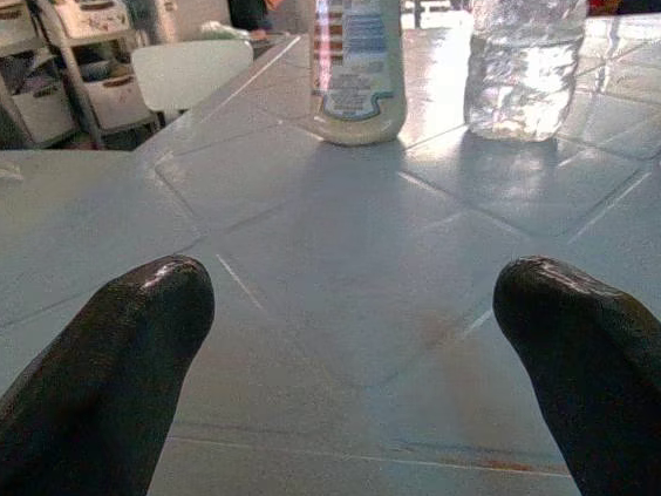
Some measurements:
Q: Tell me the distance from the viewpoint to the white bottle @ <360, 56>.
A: 27.0 cm
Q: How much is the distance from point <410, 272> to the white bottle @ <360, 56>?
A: 14.8 cm
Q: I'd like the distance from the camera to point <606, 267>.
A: 17.8 cm
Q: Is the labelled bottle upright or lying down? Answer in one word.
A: upright
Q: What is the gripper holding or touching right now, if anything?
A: nothing
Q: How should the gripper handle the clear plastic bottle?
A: Grip it gently around its sides so the thin plastic doesn't get crushed.
